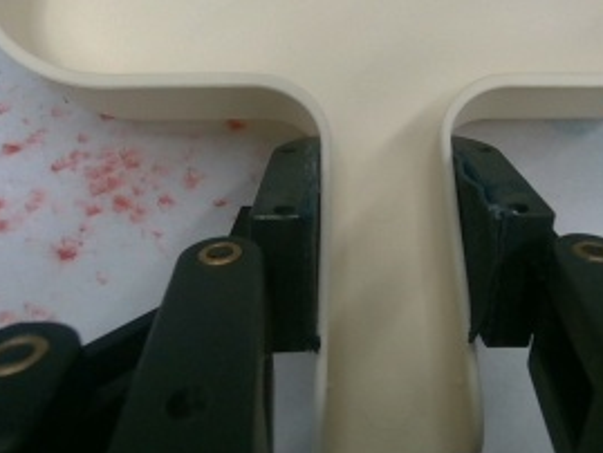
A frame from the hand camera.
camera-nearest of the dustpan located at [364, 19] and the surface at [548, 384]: the surface at [548, 384]
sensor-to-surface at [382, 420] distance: 9.5 cm
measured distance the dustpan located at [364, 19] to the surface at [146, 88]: 5.4 cm
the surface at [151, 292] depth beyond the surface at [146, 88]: 2.7 cm
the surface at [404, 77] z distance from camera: 11.1 cm
